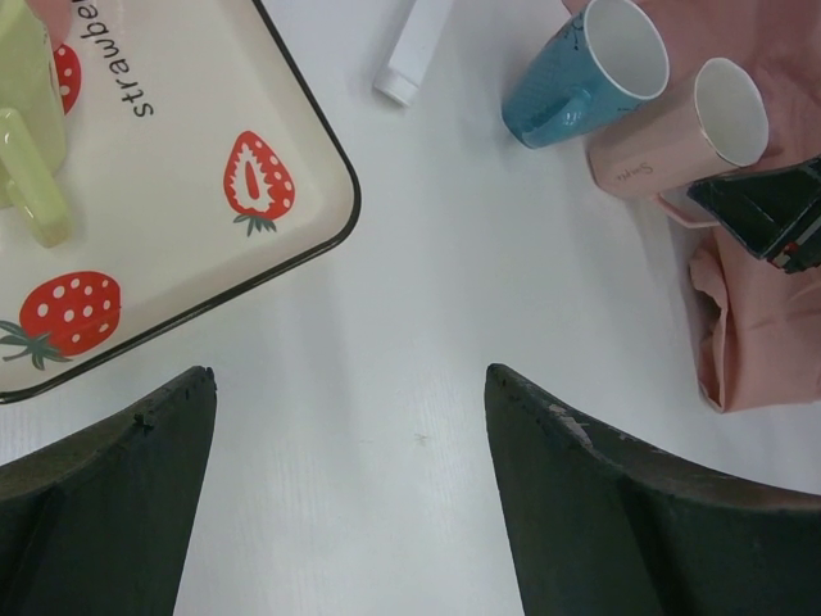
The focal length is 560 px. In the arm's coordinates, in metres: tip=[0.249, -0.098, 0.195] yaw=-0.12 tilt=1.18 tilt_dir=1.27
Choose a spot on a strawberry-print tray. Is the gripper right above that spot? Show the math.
Strawberry-print tray: pixel (208, 180)
Going straight down, the gripper lands at: (221, 421)
Offset right in the image ≈ -0.016 m
Offset up in the image ≈ 0.144 m
Image right, in the arm's axes = (cos(yaw), sin(yaw)) = (cos(-0.12), sin(-0.12)) = (0.993, -0.120)
Image up, in the arm's axes = (-sin(yaw), cos(yaw)) = (0.120, 0.993)
Move = offset right × image right + offset up × image up = -0.016 × (0.993, -0.120) + 0.144 × (0.120, 0.993) = (0.001, 0.145) m
Goal = tip + move = (0.249, -0.098) + (0.001, 0.145) = (0.250, 0.047) m
Length of the move = √(0.001² + 0.145²) = 0.145 m
Lined up (within 0.02 m)? 0.145 ≥ 0.02, so no
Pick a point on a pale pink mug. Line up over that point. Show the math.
Pale pink mug: pixel (695, 135)
Going straight down, the gripper lands at: (221, 421)
Offset right in the image ≈ 0.311 m
Offset up in the image ≈ 0.203 m
Image right, in the arm's axes = (cos(yaw), sin(yaw)) = (cos(-0.12), sin(-0.12)) = (0.993, -0.120)
Image up, in the arm's axes = (-sin(yaw), cos(yaw)) = (0.120, 0.993)
Move = offset right × image right + offset up × image up = 0.311 × (0.993, -0.120) + 0.203 × (0.120, 0.993) = (0.333, 0.164) m
Goal = tip + move = (0.249, -0.098) + (0.333, 0.164) = (0.582, 0.066) m
Length of the move = √(0.333² + 0.164²) = 0.371 m
Lined up before moving (within 0.02 m)? 0.371 ≥ 0.02, so no
